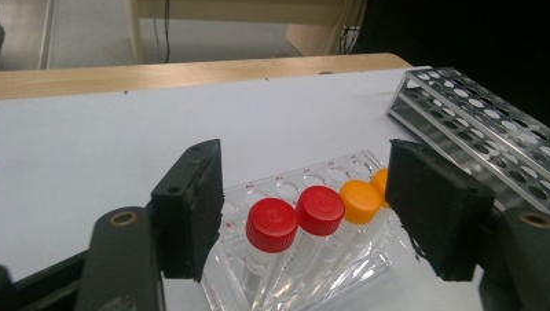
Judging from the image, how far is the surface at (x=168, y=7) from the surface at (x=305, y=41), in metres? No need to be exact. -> 1.07
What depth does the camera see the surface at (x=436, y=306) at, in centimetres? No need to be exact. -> 24
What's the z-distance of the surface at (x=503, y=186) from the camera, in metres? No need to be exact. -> 0.33
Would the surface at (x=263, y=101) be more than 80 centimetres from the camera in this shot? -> no
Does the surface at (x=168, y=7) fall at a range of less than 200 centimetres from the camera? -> yes
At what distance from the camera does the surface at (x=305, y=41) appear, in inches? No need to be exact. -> 85
